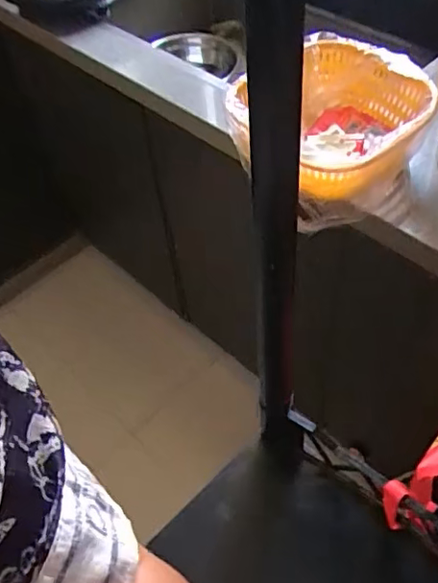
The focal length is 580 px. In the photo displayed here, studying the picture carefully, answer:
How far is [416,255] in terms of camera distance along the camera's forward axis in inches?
28.21

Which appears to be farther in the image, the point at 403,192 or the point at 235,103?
the point at 403,192

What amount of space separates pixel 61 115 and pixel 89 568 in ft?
4.106

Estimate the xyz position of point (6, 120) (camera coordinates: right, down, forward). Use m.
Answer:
(-0.516, -0.416, 1.420)

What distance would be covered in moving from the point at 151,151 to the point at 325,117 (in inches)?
21.62

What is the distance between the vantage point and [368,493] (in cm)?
50.2

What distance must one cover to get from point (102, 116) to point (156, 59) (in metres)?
0.350

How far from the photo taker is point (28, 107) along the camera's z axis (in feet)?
4.519

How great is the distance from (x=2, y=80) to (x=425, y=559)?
128.4 centimetres

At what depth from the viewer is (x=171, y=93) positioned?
94.0 centimetres

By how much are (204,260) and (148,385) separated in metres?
0.810

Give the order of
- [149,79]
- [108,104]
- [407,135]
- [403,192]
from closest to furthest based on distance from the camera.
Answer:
[407,135], [403,192], [149,79], [108,104]

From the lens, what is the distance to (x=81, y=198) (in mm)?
1539

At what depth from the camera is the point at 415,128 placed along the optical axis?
703mm

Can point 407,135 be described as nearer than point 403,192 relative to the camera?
Yes

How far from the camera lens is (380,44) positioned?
2.637 ft

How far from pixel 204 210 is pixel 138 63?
39.9 cm

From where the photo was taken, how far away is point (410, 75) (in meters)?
0.798

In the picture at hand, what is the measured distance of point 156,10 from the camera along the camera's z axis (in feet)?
4.408

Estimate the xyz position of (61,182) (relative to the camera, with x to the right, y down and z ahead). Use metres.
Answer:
(-0.410, -0.285, 1.526)

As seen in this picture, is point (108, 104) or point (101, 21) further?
point (108, 104)

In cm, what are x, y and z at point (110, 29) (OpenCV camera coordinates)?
(-19.7, -47.8, 106.5)

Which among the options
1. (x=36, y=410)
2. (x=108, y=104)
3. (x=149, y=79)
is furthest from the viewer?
(x=108, y=104)
